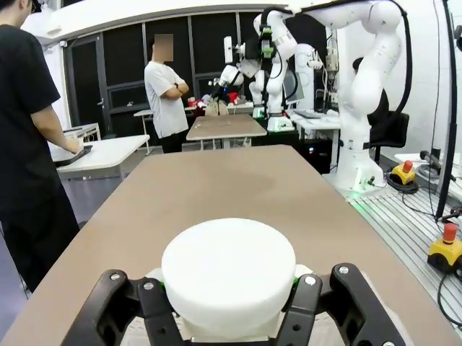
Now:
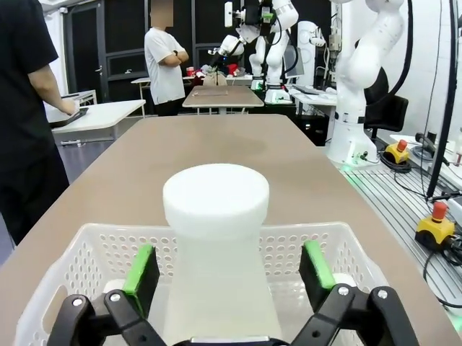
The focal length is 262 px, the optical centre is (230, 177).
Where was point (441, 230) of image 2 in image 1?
[452, 251]
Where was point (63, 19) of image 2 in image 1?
[64, 52]
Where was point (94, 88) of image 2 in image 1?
[97, 121]
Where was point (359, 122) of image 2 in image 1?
[364, 148]
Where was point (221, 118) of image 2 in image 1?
[226, 153]
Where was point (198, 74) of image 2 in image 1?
[199, 104]
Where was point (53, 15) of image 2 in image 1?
[54, 48]
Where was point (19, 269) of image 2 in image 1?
[34, 321]
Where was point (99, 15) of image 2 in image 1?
[99, 48]
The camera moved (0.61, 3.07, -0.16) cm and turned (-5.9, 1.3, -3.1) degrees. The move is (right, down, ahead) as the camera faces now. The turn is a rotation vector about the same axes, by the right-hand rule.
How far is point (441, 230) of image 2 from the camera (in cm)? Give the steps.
Same point in image 1: (452, 251)
Lens distortion: too large to triangulate
Estimated depth ≈ 44.7 cm
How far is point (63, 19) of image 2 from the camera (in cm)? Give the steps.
Same point in image 1: (64, 52)
Lens distortion: too large to triangulate
Estimated depth ≈ 377.3 cm
